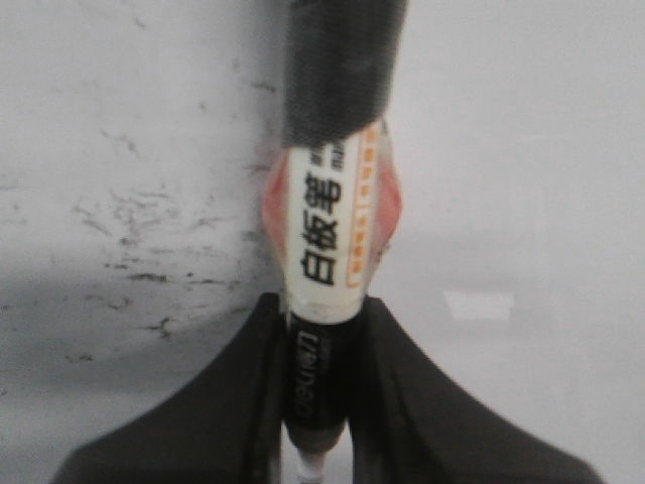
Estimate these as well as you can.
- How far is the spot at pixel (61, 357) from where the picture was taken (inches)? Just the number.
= 5.2
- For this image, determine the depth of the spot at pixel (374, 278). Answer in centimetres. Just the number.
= 12.5
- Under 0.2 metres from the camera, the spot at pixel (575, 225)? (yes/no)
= yes
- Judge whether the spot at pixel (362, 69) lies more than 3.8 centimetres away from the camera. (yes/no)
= yes
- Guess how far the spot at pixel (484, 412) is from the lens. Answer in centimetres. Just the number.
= 7.5
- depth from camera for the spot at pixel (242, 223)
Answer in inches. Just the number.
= 4.6
